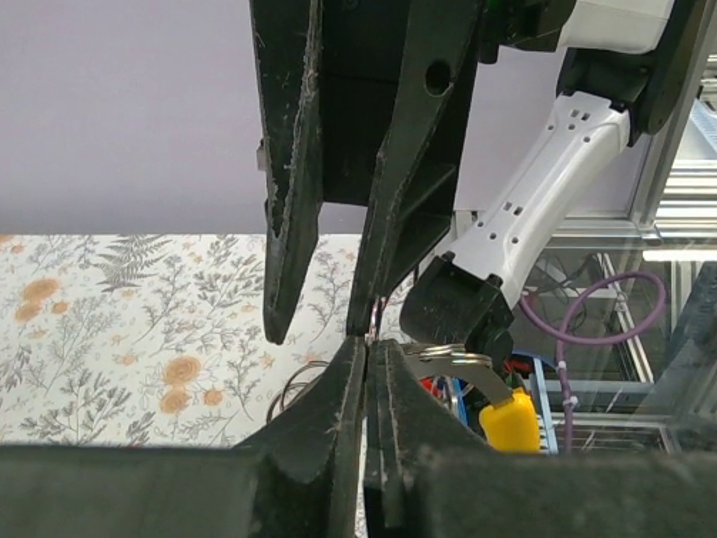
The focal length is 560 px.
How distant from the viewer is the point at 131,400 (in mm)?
568

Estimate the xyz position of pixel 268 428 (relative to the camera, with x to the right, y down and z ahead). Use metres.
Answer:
(-0.014, 0.025, 0.087)

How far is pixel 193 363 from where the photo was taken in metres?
0.600

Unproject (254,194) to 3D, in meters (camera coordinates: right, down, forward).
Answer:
(-0.148, -0.105, 0.801)

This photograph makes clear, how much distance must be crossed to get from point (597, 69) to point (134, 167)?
0.611m

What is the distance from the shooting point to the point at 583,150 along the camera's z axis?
45.3 centimetres

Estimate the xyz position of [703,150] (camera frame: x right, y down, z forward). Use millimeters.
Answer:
(556, -191, 870)

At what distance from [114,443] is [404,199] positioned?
1.547ft

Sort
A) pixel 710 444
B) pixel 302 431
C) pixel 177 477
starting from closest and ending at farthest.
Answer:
pixel 177 477 < pixel 302 431 < pixel 710 444

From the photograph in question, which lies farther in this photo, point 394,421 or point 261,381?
point 261,381

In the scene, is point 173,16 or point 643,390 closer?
point 643,390

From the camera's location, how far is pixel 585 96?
0.474 meters

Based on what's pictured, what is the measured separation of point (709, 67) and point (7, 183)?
127.8 centimetres

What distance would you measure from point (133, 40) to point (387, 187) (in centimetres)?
64.5

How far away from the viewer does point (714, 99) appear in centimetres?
101.3

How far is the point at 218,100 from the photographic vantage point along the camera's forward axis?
2.351 ft

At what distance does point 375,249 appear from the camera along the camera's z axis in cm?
15.3

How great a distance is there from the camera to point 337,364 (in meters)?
0.120

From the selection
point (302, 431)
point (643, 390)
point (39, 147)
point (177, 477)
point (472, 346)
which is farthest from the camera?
point (39, 147)

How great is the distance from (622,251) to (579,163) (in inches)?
12.43

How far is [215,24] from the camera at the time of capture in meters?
0.658

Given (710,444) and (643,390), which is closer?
(710,444)

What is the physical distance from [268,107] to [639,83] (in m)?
0.404
